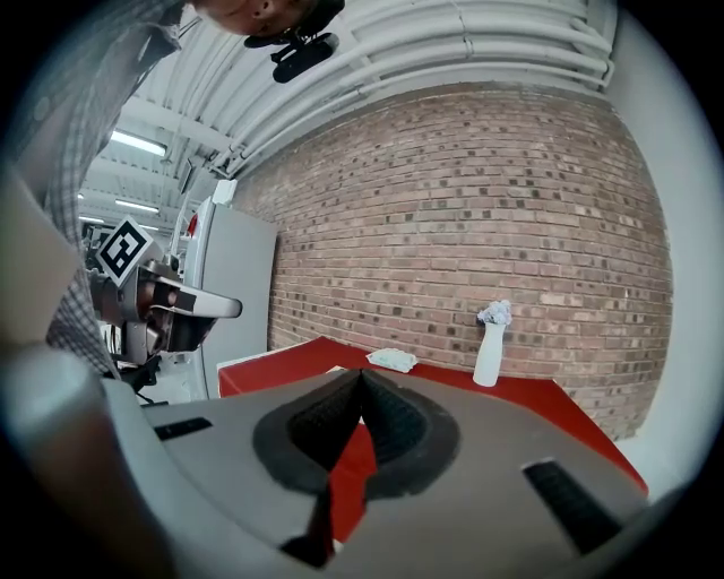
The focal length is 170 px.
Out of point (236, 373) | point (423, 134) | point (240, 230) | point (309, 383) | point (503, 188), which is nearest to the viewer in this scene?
point (309, 383)

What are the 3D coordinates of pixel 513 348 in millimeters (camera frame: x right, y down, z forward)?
(637, 258, 553)

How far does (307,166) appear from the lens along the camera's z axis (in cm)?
121.8

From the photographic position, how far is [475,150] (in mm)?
636

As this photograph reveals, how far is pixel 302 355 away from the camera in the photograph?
27.97 inches

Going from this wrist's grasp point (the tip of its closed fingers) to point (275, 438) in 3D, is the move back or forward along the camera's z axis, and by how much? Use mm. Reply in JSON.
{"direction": "back", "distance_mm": 65}

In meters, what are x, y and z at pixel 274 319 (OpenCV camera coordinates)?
(-0.693, 0.259, 1.277)

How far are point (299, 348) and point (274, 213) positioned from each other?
1242mm

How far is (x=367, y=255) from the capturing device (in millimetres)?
909

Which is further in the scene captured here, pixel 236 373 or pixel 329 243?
pixel 329 243

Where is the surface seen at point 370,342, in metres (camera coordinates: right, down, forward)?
(0.052, 0.288, 0.871)

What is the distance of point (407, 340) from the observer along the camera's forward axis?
778 mm

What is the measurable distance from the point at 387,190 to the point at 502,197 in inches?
22.89

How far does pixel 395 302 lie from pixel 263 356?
64.3 cm

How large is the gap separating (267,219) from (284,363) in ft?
4.511

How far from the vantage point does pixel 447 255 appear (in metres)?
0.712

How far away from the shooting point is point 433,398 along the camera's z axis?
0.064 meters

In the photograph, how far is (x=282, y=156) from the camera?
4.764 feet

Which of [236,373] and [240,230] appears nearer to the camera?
[236,373]

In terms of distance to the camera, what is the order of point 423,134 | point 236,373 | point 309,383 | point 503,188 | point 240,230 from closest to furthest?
1. point 309,383
2. point 236,373
3. point 503,188
4. point 423,134
5. point 240,230

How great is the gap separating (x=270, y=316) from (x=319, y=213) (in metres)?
0.895

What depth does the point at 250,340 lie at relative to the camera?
3.567 ft

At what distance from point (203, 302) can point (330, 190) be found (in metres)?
1.138

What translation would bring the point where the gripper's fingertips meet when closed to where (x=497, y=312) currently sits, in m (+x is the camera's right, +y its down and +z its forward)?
(0.489, 0.037, 0.401)

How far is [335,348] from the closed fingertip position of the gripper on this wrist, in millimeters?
790

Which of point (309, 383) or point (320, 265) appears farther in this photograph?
point (320, 265)

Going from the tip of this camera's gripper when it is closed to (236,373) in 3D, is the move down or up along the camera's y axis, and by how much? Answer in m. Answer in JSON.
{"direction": "down", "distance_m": 0.234}
